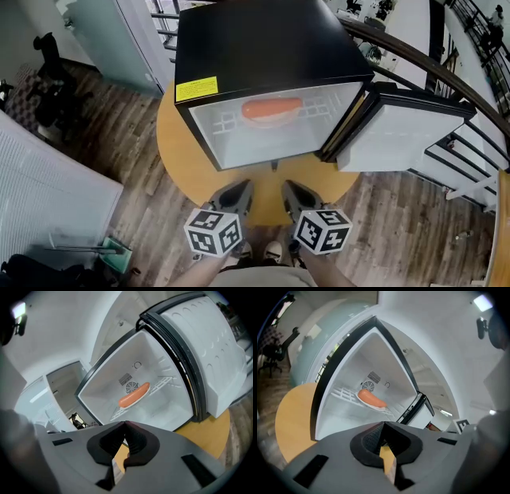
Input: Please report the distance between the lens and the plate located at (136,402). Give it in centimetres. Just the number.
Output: 24.3
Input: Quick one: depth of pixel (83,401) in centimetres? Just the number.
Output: 23.8
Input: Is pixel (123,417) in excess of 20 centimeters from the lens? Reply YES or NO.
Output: YES
